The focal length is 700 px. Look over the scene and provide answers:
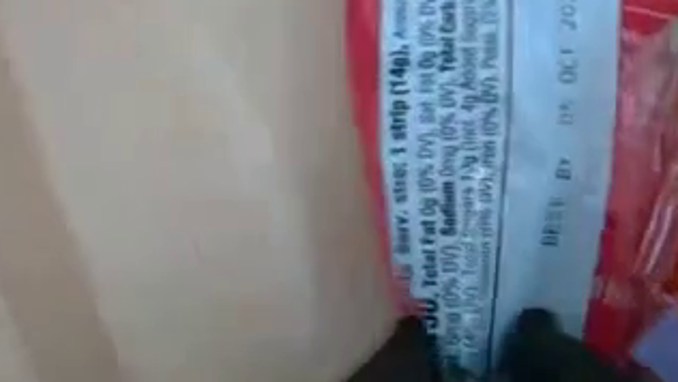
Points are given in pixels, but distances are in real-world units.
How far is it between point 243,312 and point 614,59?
0.201ft

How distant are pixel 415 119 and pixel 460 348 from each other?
0.033 meters

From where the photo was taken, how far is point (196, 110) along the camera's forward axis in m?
0.091

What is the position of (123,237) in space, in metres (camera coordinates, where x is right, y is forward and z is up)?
(-0.027, 0.092, -0.006)

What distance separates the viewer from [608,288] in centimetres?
9.8

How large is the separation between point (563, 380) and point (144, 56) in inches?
2.52

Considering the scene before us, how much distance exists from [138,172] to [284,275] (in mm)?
23

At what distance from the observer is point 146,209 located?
0.300ft

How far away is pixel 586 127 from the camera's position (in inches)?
3.75

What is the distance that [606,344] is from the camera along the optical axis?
98 mm

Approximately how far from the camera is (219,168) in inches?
3.59

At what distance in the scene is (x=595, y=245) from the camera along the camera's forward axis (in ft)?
0.321

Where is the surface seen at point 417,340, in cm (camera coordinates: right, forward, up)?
(1.1, 9.3, -2.0)

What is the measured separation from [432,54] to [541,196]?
2.5 centimetres

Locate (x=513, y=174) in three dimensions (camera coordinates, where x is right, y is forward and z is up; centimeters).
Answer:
(2.5, 9.6, 0.2)

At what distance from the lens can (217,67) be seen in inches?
3.56

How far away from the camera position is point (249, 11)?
0.296 ft
